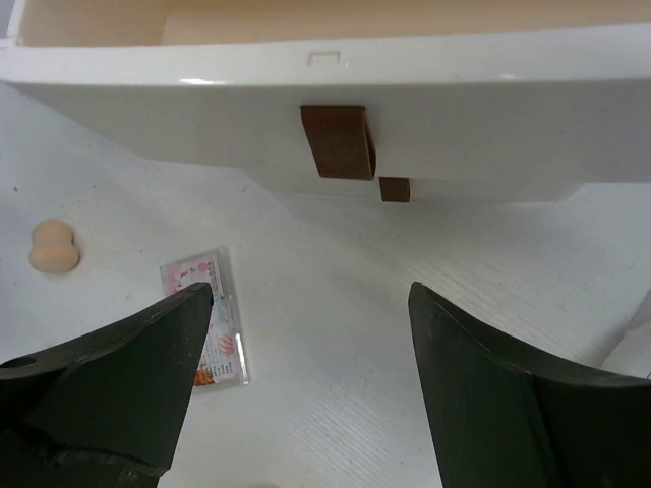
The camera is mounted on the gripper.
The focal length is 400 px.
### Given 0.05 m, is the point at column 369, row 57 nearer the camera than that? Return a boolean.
False

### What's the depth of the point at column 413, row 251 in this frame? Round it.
Around 0.32 m

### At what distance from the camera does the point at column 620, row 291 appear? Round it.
Around 0.28 m

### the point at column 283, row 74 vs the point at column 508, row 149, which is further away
The point at column 508, row 149

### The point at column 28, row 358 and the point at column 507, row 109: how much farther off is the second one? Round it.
Around 0.03 m

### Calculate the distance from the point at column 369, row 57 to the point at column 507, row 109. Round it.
Around 0.04 m

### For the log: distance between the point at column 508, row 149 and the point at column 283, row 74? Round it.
Around 0.08 m

